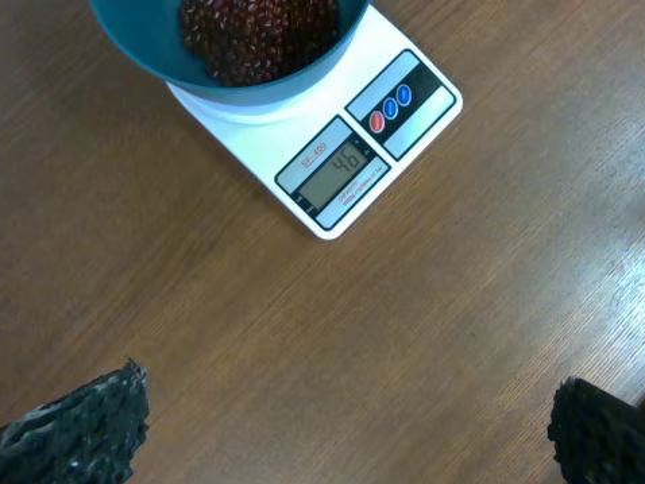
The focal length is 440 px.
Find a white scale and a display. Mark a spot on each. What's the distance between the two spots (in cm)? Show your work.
White scale: at (327, 143), depth ≈ 31.8 cm
Display: at (348, 161), depth ≈ 32.0 cm
Difference in the image plane ≈ 2.0 cm
Depth difference = 32.0 - 31.8 = 0.2 cm
Distance = √(difference in the image plane² + depth difference²) = √(2.0² + 0.2²) = 2.0 cm
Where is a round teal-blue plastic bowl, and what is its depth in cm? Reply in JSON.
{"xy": [138, 22], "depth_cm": 27.6}
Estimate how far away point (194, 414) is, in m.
0.316
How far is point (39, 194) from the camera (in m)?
0.331
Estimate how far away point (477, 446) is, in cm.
31.7
